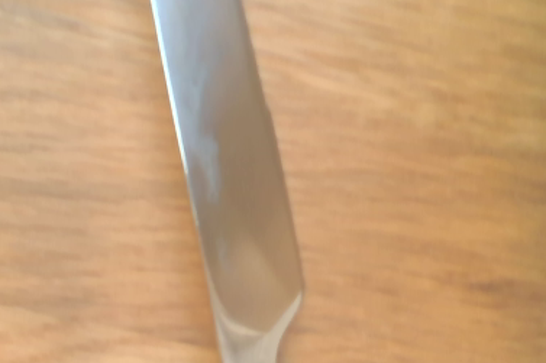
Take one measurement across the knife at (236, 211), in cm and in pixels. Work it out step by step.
Real size ≈ 1.7 cm
Endpoints: (196, 219), (289, 203)
Size in the image = √((289 - 196)² + (219 - 203)²) = 94 px
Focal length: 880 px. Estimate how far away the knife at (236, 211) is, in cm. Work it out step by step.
Distance = focal length · real size / size in the image = 880 · 1.7 / 94 = 15.9 cm
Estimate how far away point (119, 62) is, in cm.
15.6
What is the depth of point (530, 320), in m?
0.161
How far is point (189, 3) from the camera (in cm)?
15.5
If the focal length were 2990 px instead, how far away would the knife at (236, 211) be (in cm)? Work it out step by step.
Distance = focal length · real size / size in the image = 2990 · 1.7 / 94 = 54.1 cm
